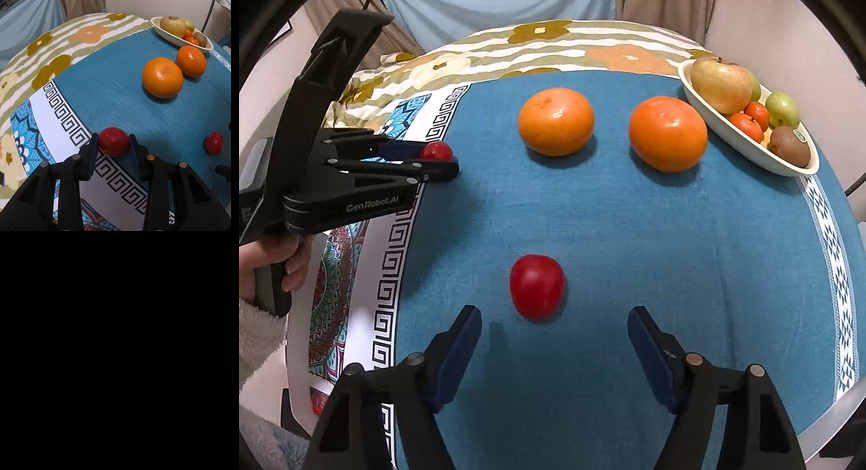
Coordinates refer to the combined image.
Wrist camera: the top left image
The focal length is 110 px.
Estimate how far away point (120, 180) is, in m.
0.107
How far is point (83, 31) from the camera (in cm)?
61.9
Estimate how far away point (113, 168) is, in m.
0.114
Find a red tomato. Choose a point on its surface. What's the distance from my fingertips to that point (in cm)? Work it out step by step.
Where the fingertips would meet: pixel (113, 137), depth ~ 13.1 cm
Red tomato: pixel (113, 141), depth ~ 10.2 cm
Ahead = object depth - fingertip depth = 10.2 - 13.1 = -2.9 cm
Right of the fingertips ~ 0.0 cm
Down from the fingertips ~ -0.3 cm
Straight-line distance = sqrt(ahead**2 + right**2 + down**2) = sqrt((-2.9)**2 + 0.0**2 + (-0.3)**2) = 2.9 cm
